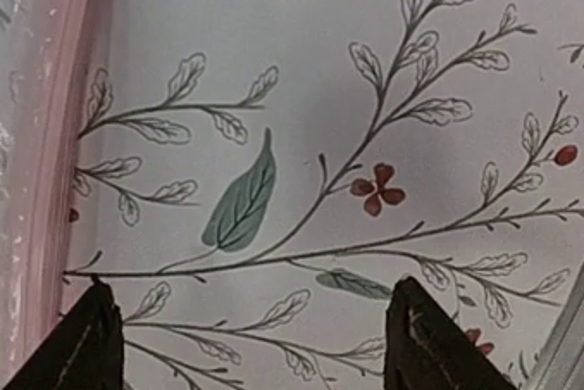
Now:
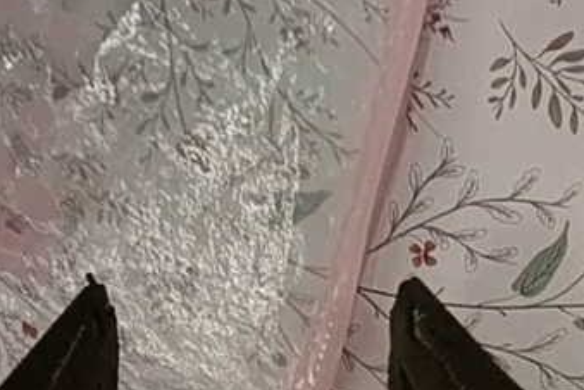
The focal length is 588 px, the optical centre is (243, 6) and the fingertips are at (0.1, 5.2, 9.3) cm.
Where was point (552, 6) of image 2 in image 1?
out of view
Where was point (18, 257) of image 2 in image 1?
out of view
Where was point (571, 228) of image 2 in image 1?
[275, 140]
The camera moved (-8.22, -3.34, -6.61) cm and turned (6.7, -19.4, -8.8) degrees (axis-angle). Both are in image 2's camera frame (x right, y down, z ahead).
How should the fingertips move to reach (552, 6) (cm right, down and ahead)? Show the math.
Same point in image 1: out of view, so can't triangulate
Estimated depth ~ 22.1 cm
Right of the camera ~ 12.8 cm
Down from the camera ~ 0.0 cm
From the fingertips = (right, down, depth) - fingertips = (12.8, 0.0, 22.1) - (0.1, 5.2, 9.3) = (12.7, -5.2, 12.8) cm
Is that point where the fingertips would close? no
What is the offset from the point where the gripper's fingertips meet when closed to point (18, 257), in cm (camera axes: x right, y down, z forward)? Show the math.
Same point in image 1: out of view, so can't triangulate
Estimated depth ~ 27.7 cm
Right of the camera ~ -12.0 cm
Down from the camera ~ 13.3 cm
From the fingertips = (right, down, depth) - fingertips = (-12.0, 13.3, 27.7) - (0.1, 5.2, 9.3) = (-12.1, 8.1, 18.4) cm
Is that point where the fingertips would close? no
